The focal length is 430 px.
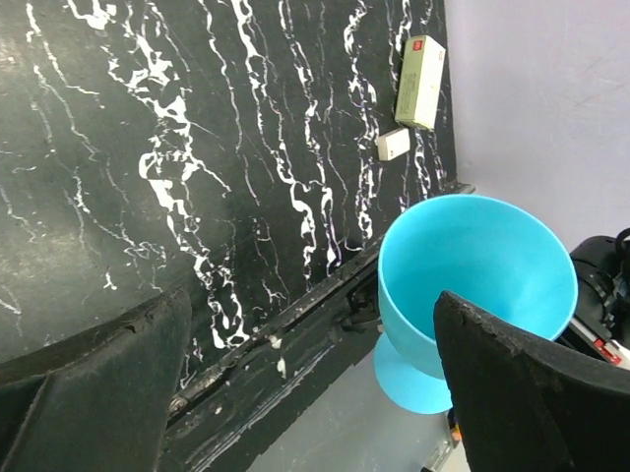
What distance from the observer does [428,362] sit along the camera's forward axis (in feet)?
0.65

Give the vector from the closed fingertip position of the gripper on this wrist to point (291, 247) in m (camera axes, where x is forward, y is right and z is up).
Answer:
(0.331, -0.024, 0.006)

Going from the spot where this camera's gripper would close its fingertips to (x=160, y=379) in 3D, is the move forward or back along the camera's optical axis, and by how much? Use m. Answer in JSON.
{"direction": "back", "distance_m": 0.033}

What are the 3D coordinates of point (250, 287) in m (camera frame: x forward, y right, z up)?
(0.445, -0.067, -0.054)

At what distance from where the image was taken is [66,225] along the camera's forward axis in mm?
307

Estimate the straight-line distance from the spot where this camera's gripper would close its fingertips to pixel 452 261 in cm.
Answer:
10.9

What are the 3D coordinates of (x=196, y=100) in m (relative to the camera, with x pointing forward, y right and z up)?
(0.368, -0.102, 0.117)

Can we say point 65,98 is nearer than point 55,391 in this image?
No

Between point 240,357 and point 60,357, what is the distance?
388 millimetres

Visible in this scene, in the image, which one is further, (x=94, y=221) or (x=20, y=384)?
(x=94, y=221)

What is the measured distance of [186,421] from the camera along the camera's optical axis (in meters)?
0.41

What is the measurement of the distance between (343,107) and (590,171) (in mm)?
423

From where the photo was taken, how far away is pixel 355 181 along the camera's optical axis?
54.9cm

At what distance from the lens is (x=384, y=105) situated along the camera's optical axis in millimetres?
568

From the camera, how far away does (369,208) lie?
580mm

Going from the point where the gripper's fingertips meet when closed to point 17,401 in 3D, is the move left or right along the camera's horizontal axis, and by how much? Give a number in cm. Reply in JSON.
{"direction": "left", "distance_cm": 4.2}

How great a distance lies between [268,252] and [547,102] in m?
0.50

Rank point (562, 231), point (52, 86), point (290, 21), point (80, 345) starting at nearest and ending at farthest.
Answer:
point (80, 345)
point (52, 86)
point (290, 21)
point (562, 231)

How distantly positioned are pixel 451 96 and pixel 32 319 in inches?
25.81

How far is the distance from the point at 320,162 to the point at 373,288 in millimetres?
202

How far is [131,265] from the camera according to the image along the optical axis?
1.139ft

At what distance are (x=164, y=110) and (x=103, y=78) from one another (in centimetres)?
5.1

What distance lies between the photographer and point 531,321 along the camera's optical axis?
200 millimetres

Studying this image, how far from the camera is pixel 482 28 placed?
661mm

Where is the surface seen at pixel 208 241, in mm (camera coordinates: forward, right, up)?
(399, -100, -5)

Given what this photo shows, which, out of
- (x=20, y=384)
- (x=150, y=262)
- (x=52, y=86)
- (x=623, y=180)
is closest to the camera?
(x=20, y=384)

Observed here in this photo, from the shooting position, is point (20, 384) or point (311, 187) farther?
point (311, 187)
